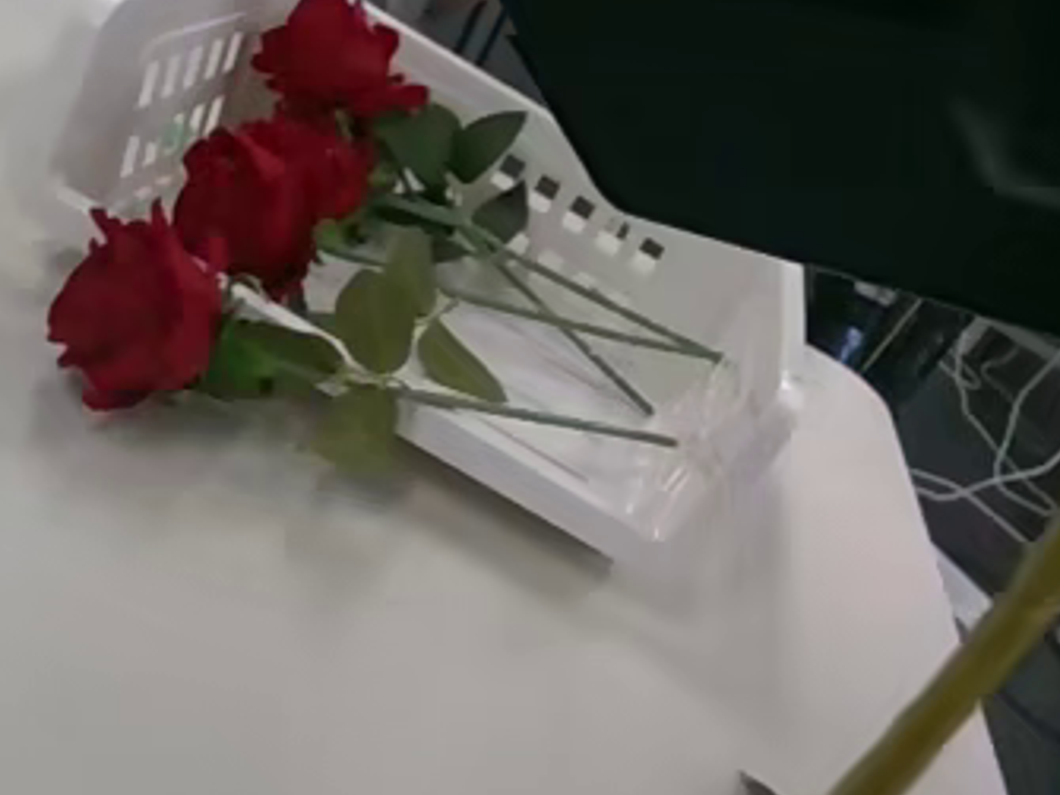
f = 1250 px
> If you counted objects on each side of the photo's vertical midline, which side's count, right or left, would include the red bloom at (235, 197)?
left
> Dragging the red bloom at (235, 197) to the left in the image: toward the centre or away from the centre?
away from the centre
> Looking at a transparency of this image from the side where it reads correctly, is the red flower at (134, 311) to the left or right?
left
